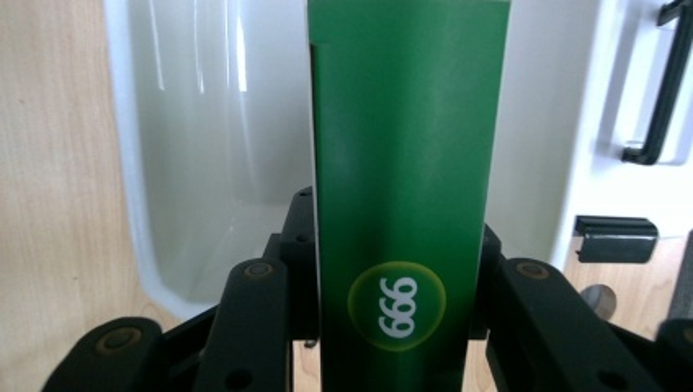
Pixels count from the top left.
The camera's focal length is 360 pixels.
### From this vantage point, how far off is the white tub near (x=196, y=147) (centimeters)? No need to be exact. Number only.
24

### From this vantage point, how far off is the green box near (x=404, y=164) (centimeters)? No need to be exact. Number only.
6

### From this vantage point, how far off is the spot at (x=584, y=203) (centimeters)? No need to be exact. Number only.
27

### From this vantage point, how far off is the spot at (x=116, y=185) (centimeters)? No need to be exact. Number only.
24

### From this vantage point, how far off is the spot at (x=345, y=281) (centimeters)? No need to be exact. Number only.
7

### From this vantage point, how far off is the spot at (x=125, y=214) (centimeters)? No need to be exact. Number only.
25

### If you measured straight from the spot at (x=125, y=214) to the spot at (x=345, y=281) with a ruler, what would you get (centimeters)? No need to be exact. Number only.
24

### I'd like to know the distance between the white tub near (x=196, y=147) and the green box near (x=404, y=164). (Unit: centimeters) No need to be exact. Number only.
21

